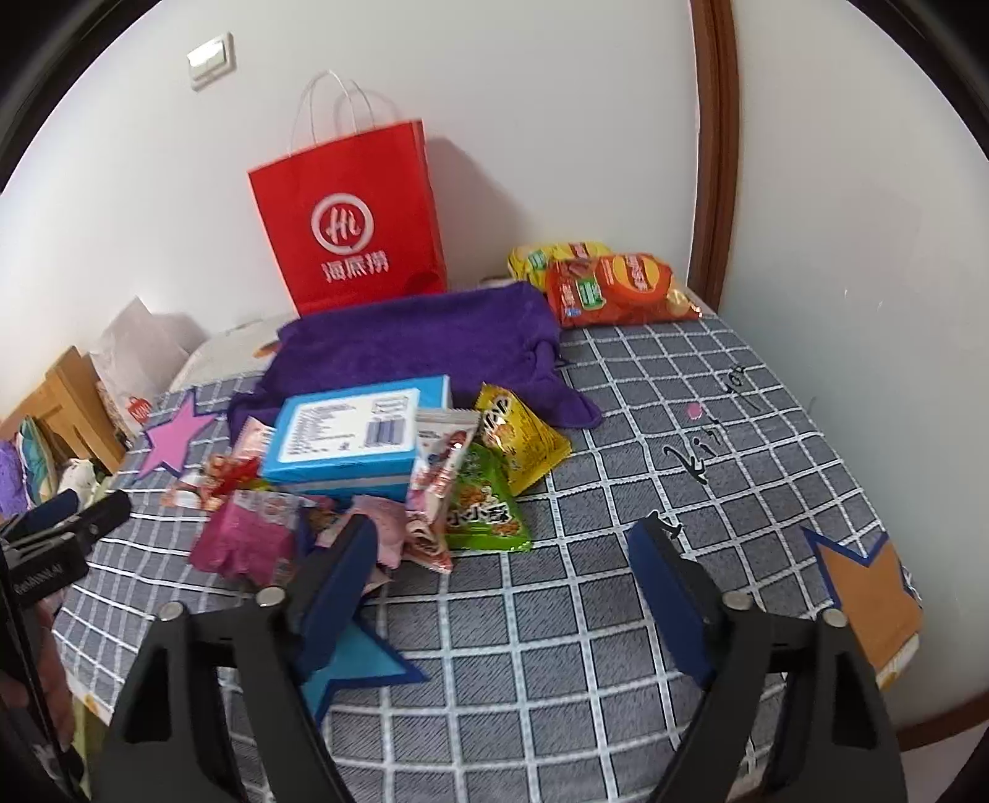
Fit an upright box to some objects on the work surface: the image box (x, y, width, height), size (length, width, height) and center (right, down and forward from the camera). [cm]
1. pink snack bag: [404, 408, 76, 166], [7.1, 3.4, 9.1], [-3.6, 6.0, 23.8] cm

